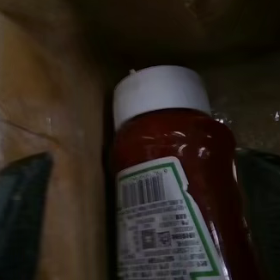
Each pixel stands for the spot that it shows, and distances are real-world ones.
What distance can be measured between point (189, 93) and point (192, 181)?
39 mm

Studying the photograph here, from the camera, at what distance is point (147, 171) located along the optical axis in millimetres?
130

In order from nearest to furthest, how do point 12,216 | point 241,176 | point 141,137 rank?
point 12,216 < point 241,176 < point 141,137

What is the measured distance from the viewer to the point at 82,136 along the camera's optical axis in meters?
0.138

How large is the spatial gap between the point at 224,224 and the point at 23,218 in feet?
0.244

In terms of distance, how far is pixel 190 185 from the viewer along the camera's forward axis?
12.4 centimetres

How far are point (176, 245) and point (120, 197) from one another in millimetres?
29

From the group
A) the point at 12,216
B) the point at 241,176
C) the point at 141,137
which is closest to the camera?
the point at 12,216

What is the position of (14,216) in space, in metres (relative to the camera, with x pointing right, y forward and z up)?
(-0.024, 0.065, -0.015)

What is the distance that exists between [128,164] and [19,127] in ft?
0.160

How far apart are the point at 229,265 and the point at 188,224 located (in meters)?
0.018

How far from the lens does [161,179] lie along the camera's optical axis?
0.415ft

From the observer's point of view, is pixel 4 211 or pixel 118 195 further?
pixel 118 195

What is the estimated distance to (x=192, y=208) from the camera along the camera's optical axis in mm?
121

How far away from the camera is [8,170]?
78mm

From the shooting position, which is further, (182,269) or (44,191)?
(182,269)

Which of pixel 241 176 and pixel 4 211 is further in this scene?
pixel 241 176

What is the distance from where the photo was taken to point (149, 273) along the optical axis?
0.118 meters

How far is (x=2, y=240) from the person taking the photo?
0.059 metres

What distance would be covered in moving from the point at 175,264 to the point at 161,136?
46 millimetres

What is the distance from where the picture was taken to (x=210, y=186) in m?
0.124

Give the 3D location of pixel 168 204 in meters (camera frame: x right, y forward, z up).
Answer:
(0.010, 0.123, -0.023)

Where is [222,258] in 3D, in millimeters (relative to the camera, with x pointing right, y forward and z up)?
(27, 114, -39)
